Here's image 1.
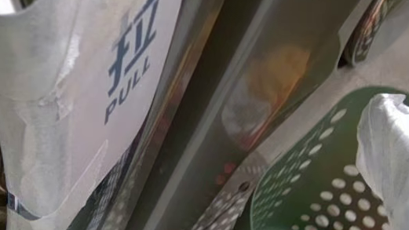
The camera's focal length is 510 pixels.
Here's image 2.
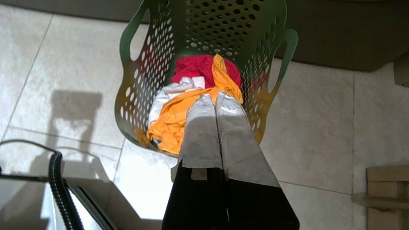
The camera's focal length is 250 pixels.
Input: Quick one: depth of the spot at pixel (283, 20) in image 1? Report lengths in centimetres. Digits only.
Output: 29.6
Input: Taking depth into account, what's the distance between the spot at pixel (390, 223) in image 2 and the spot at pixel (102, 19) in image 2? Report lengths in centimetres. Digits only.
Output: 99.1
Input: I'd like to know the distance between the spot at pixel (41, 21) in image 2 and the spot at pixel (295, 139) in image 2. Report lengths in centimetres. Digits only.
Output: 88.1
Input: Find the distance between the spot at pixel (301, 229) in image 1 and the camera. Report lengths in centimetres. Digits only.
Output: 65.9
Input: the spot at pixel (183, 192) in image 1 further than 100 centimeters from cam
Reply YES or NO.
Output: NO
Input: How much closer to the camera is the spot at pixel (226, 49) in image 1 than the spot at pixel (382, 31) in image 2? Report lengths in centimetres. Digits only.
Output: 34.4
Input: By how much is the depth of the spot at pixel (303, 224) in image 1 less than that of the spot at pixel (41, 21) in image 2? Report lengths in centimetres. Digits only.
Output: 12.9
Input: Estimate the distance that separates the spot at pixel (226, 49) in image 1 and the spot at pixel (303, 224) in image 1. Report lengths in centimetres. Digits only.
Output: 42.1
